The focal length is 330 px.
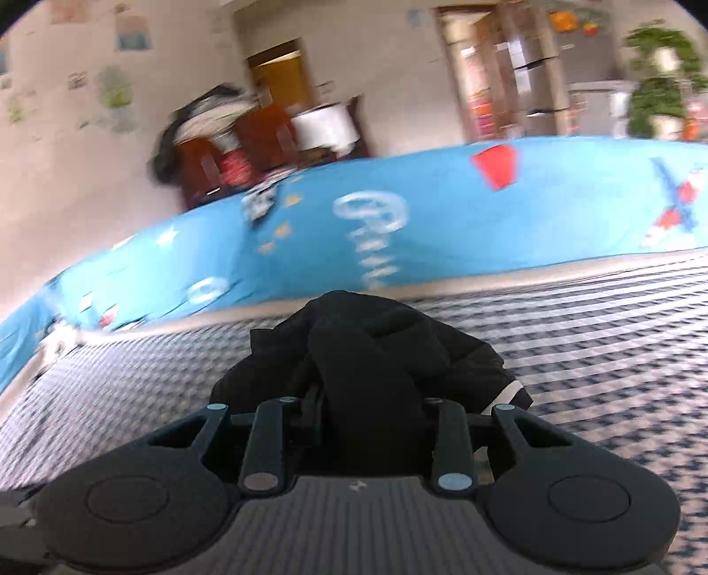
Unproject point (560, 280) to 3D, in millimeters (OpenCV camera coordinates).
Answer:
(254, -33, 354)

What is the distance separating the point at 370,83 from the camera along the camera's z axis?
330.8 centimetres

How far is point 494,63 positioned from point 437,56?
0.861 m

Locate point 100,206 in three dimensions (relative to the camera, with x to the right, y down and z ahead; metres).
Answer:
(-1.206, -0.474, 1.150)

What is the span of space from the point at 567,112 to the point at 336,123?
4.769 feet

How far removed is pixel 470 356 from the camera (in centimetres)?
15.7

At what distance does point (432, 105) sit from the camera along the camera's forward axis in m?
3.348

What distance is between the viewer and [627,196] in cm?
32.2

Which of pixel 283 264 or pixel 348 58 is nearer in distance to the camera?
pixel 283 264

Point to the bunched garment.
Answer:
[376, 354]

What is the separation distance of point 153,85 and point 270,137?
3.198ft

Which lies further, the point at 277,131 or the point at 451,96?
the point at 451,96

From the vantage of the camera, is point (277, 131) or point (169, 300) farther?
point (277, 131)

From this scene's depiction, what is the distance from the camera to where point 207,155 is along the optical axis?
1477 mm

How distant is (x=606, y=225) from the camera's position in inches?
13.49

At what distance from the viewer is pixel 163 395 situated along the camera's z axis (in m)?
0.369

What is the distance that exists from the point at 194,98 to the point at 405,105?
2.529 meters

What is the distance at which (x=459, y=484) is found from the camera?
5.4 cm
